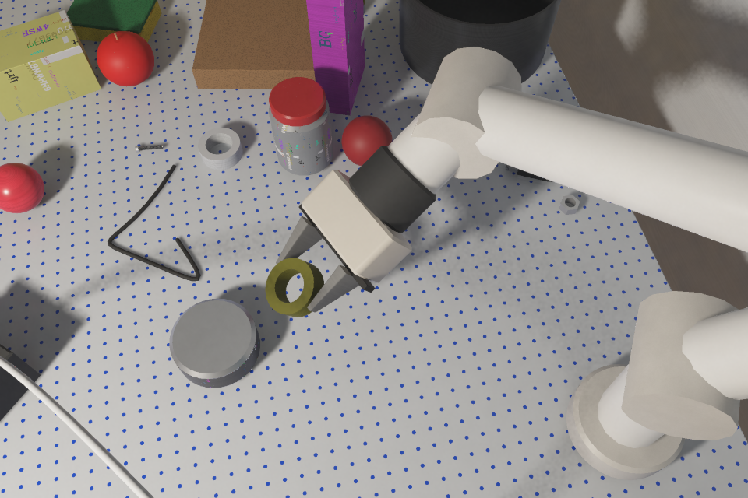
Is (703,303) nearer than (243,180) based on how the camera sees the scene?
Yes

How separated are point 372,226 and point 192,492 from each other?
297 mm

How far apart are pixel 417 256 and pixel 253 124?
0.896ft

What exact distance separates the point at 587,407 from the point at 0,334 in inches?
23.27

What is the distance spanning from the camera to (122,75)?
0.84 metres

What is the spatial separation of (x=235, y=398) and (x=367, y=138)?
31.4 cm

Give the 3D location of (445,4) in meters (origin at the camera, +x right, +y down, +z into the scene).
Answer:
(0.099, -0.340, 0.952)

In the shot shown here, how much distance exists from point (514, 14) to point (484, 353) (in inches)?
19.65

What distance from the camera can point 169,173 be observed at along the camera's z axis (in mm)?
809

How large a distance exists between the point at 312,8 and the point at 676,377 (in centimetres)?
50.2

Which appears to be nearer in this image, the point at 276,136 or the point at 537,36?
the point at 276,136

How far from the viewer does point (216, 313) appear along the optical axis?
2.241 feet

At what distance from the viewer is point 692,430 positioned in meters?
0.51

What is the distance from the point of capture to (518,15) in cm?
94.0

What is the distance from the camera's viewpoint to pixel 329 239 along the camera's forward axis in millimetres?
612

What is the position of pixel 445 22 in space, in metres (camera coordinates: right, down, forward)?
(0.081, -0.259, 0.784)

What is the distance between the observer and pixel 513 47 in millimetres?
809

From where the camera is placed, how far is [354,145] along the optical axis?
2.539ft

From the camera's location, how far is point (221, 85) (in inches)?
34.47

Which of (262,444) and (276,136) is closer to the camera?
(262,444)

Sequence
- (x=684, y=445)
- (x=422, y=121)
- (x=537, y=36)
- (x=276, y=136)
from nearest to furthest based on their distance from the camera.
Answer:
(x=422, y=121) < (x=684, y=445) < (x=276, y=136) < (x=537, y=36)

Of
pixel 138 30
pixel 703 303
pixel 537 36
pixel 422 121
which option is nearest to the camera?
pixel 703 303

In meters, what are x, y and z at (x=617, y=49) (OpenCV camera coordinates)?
(0.381, -0.313, 1.077)
